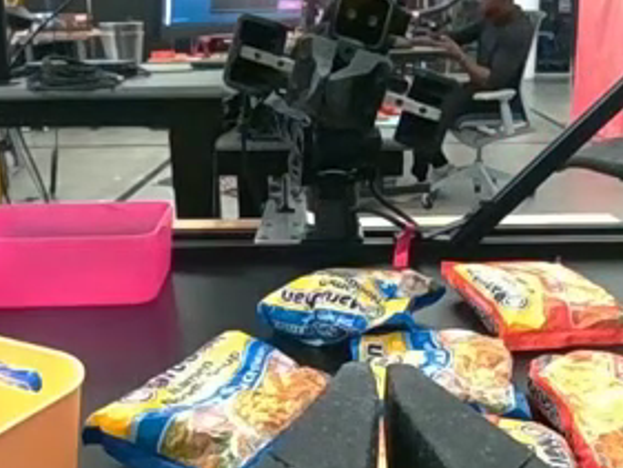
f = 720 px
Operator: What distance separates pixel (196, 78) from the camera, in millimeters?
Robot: 1251 mm
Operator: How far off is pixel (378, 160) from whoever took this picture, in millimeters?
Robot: 740 mm
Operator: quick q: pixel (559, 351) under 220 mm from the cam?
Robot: no
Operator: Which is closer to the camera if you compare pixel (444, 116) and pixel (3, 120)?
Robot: pixel (444, 116)
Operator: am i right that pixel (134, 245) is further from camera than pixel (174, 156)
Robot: no
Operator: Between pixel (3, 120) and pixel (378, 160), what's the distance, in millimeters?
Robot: 734 mm
